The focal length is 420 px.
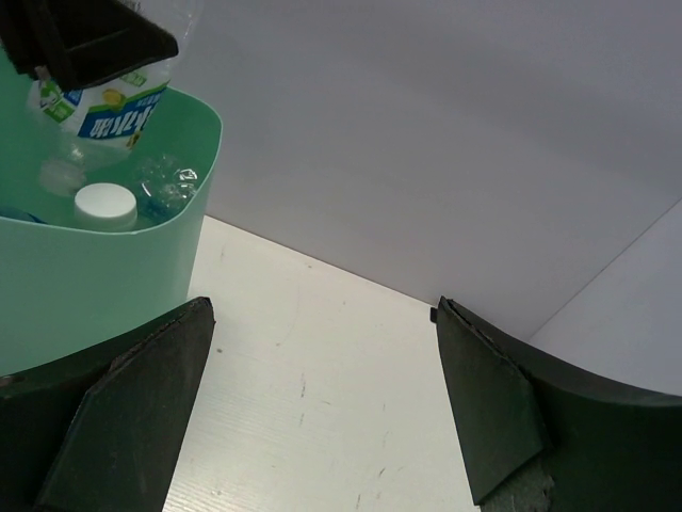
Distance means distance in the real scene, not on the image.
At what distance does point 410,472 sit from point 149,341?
45.5 cm

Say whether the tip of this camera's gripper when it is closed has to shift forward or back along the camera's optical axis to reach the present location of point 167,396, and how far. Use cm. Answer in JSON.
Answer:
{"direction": "back", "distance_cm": 3.8}

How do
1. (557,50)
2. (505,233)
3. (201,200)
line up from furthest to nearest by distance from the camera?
(505,233), (557,50), (201,200)

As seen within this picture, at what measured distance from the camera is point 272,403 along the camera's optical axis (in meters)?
0.48

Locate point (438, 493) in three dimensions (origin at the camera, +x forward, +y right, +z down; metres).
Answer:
(0.472, 0.111, 0.263)

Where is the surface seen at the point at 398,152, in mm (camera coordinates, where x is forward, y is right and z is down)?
(536, 73, -142)

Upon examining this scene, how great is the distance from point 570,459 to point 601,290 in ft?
1.99

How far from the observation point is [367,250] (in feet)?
2.12

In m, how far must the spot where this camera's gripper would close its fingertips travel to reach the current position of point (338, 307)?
0.47

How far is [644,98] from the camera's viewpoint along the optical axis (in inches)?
17.47

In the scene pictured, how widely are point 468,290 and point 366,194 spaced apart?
0.23 m

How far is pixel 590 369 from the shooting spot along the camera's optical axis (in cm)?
53.9

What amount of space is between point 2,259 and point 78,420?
9.20 inches

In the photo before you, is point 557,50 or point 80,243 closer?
point 80,243

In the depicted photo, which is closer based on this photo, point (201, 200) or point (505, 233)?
point (201, 200)

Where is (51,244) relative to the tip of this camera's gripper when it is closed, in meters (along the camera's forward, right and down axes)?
(0.090, -0.162, -0.027)

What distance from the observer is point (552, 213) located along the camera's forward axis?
54.7cm

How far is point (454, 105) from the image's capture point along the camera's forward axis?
486mm

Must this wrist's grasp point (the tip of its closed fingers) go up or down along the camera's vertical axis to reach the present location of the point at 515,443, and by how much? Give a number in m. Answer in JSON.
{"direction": "down", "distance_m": 0.020}

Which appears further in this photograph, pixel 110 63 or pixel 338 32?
pixel 338 32

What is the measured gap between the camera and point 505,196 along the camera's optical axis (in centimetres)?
54.5

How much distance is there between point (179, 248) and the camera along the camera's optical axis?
12.07 inches

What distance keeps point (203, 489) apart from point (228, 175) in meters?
0.40

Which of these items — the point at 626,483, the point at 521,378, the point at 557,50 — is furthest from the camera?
the point at 557,50

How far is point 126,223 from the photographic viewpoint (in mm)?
302

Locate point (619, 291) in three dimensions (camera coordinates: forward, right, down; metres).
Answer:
(0.541, 0.365, 0.038)

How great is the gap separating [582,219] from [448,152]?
20.1 cm
